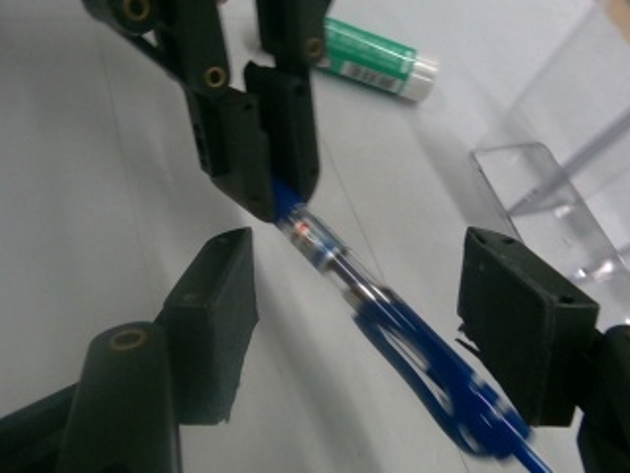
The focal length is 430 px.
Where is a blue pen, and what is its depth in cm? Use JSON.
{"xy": [475, 416], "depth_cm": 8.9}
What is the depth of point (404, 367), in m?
0.113
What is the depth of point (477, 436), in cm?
9.3
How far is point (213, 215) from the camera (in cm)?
17.9
